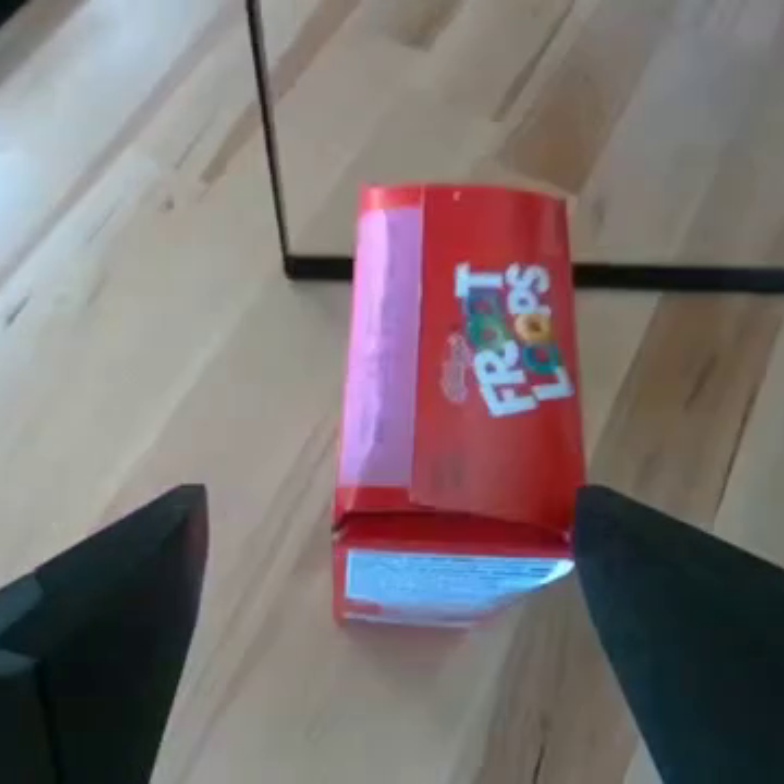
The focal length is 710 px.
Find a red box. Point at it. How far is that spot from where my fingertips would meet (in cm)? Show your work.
Where the fingertips would meet: at (401, 521), depth ~ 11.0 cm
Red box: at (458, 482), depth ~ 11.0 cm
Ahead = object depth - fingertip depth = 11.0 - 11.0 = 0.0 cm
Right of the fingertips ~ 0.9 cm
Down from the fingertips ~ -0.6 cm
Total distance = sqrt(ahead**2 + right**2 + down**2) = sqrt(0.0**2 + 0.9**2 + (-0.6)**2) = 1.1 cm
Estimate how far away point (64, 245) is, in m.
0.28
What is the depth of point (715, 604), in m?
0.07
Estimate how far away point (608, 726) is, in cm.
20.7
